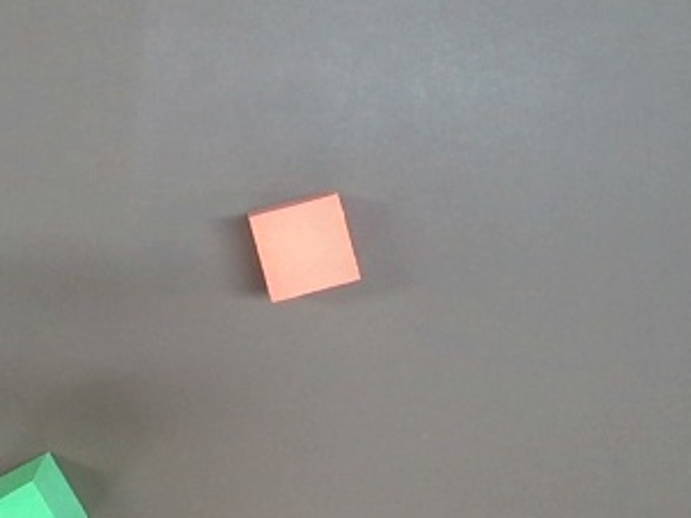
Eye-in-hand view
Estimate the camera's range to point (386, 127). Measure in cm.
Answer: 65.2 cm, roughly.
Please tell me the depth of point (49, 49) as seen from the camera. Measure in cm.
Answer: 61.4 cm, roughly.
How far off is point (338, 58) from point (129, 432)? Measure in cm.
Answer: roughly 31.7 cm
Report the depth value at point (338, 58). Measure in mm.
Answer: I'd say 641 mm.
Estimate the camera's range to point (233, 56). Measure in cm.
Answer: The camera is 63.1 cm from point (233, 56).
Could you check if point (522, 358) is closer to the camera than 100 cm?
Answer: Yes
